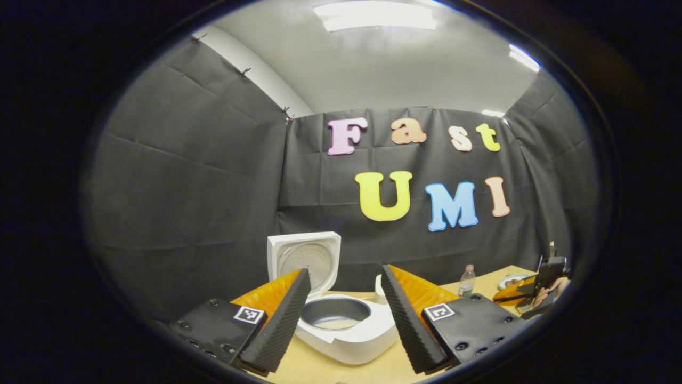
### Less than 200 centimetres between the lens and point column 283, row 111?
Yes.

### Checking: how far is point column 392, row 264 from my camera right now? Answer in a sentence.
The range from the camera to point column 392, row 264 is 88.5 centimetres.

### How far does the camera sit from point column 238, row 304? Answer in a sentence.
The distance between the camera and point column 238, row 304 comes out to 7.0 centimetres.

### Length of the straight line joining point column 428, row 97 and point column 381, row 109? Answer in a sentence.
From point column 428, row 97 to point column 381, row 109 it is 181.6 centimetres.

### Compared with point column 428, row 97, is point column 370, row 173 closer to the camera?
Yes.

